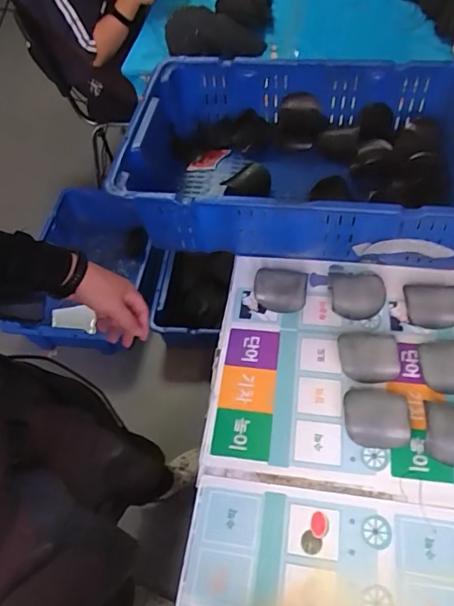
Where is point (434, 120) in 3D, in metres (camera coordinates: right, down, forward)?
(0.419, -0.369, 0.917)

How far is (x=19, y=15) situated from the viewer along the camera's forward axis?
165.4 cm

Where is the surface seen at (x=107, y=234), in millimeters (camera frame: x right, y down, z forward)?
(-505, -292, 2002)

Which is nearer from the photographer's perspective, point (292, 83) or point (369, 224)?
point (369, 224)

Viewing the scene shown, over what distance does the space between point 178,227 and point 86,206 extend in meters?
1.269

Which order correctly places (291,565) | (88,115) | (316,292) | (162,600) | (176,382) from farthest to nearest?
(88,115)
(176,382)
(162,600)
(316,292)
(291,565)

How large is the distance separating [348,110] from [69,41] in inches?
41.22

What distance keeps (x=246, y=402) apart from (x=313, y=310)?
20.7 cm

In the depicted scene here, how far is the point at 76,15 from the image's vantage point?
151.9 centimetres

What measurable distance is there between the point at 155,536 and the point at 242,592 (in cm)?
83.3

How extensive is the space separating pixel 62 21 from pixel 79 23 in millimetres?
52

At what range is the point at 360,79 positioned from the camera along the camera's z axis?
101.9cm

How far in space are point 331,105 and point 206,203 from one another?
52.0cm

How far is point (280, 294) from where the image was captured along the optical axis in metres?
0.842

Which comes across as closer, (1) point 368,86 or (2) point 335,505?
(2) point 335,505

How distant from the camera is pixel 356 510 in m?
0.655

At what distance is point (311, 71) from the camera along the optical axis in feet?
3.316

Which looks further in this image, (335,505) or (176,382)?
(176,382)

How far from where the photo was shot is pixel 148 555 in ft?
4.397

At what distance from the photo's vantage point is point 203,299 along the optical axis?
5.202ft

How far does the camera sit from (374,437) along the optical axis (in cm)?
69.4

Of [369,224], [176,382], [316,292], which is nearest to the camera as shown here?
[369,224]

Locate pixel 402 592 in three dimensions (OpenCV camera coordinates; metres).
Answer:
(0.221, 0.362, 0.601)
